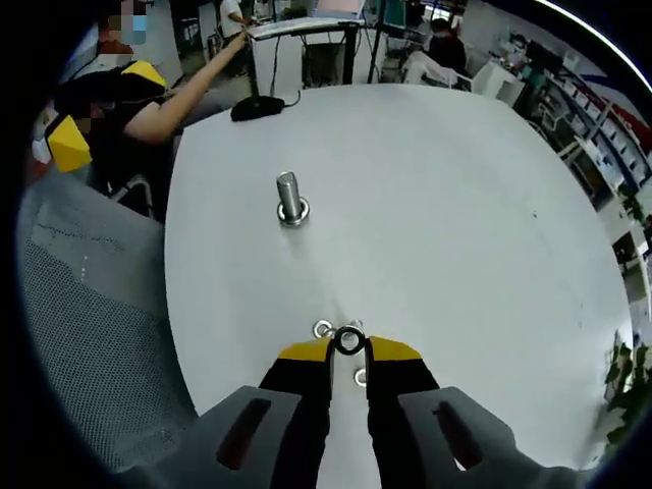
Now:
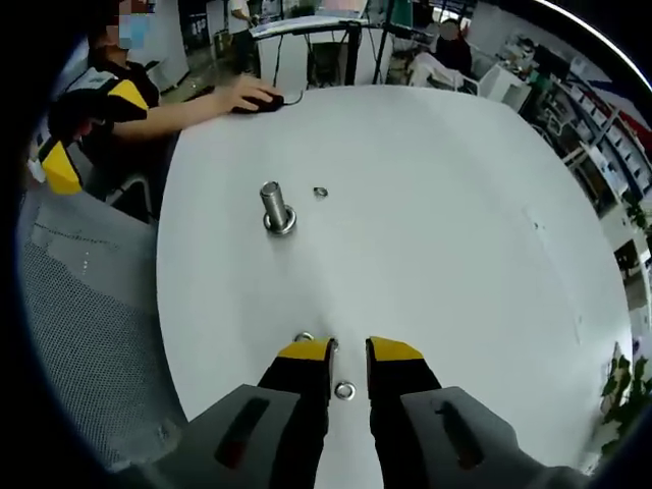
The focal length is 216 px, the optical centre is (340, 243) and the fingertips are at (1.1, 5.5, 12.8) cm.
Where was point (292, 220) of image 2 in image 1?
[305, 212]
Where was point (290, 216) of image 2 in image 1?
[303, 208]
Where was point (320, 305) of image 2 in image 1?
[331, 297]
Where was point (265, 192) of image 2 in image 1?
[282, 181]
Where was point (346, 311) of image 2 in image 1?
[354, 304]
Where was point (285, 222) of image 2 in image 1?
[299, 213]
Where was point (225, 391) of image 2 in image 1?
[226, 393]
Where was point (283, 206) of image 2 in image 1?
[298, 197]
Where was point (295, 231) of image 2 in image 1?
[308, 223]
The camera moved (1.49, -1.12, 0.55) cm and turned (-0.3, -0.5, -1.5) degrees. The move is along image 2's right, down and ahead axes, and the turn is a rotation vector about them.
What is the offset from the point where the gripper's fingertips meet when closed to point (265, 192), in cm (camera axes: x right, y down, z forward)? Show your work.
Match in image 1: (282, 181)
Lens distortion: too large to triangulate
Estimated depth ≈ 18.0 cm
Right of the camera ≈ -6.7 cm
Down from the camera ≈ -4.6 cm
From the fingertips = (right, down, depth) - fingertips = (-6.7, -4.6, 18.0) - (1.1, 5.5, 12.8) = (-7.8, -10.1, 5.2) cm
Between the fingers? no
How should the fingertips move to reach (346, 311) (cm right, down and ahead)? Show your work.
Match in image 1: (354, 304)
Lens distortion: small
With the camera's turn undone = (354, 304) rotated by (0.3, 0.5, 1.5) degrees = (354, 303)
Disparity in x = 354 - 346 = 8 px, too small to triangulate
Estimated depth ≈ 20.4 cm
Right of the camera ≈ 0.6 cm
Down from the camera ≈ 6.6 cm
From the fingertips = (right, down, depth) - fingertips = (0.6, 6.6, 20.4) - (1.1, 5.5, 12.8) = (-0.5, 1.1, 7.6) cm
Between the fingers? no
